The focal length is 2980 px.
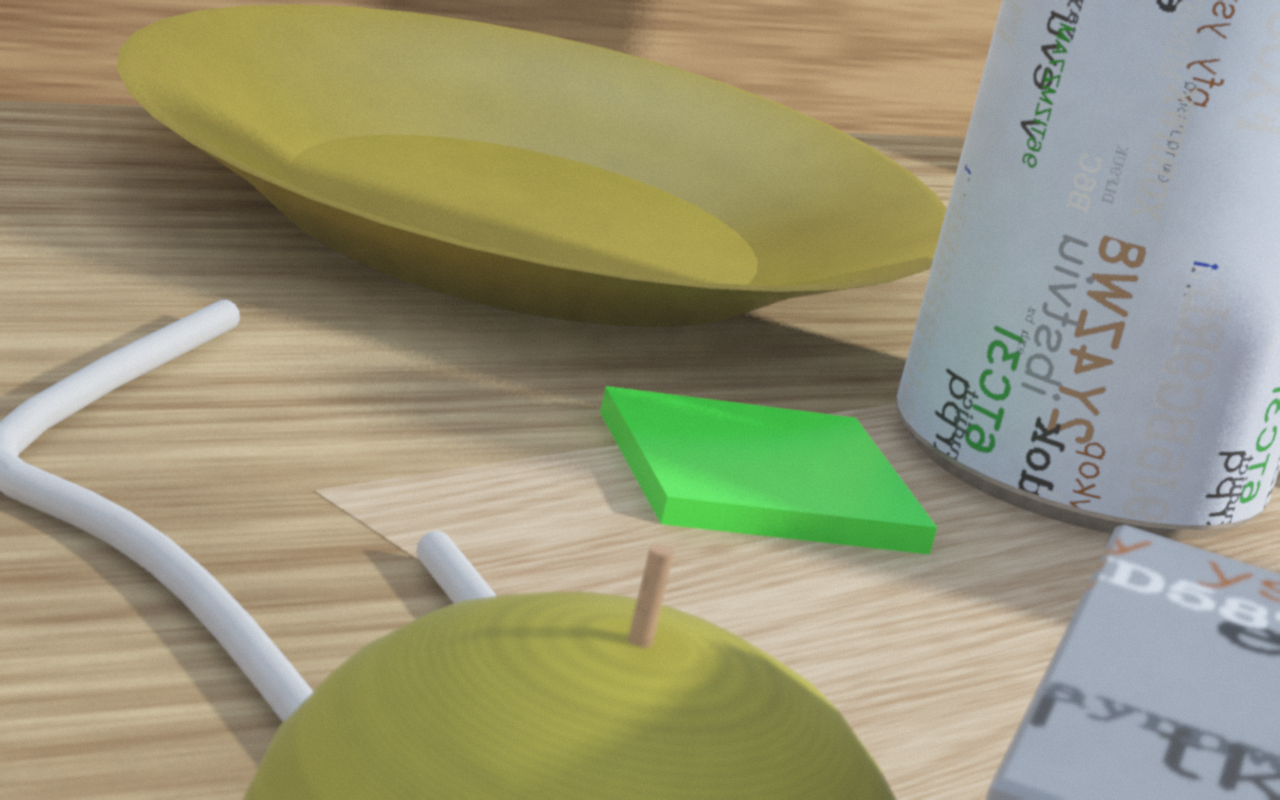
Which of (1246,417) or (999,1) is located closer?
(1246,417)

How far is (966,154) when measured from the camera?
0.558 m

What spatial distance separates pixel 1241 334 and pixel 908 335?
0.114 meters

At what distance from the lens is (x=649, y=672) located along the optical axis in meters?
0.291

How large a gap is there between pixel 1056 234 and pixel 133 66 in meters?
0.202

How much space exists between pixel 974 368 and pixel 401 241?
111 millimetres

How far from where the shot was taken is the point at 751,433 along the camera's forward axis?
1.782ft

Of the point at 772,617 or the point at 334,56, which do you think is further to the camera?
the point at 334,56

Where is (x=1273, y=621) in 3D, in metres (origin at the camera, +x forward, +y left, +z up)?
(0.284, -0.060, -0.021)

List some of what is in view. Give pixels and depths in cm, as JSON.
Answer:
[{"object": "tile", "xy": [764, 471], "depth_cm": 52.6}]

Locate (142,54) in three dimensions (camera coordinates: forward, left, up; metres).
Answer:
(0.632, 0.105, 0.073)

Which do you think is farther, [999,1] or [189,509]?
[999,1]

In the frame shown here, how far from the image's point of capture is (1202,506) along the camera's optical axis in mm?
549

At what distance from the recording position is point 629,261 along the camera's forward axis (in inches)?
24.80

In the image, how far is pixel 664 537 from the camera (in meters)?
0.502

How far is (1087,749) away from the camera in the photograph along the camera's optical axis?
247 mm

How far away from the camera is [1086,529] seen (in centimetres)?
55.0

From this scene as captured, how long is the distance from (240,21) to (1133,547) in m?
0.420
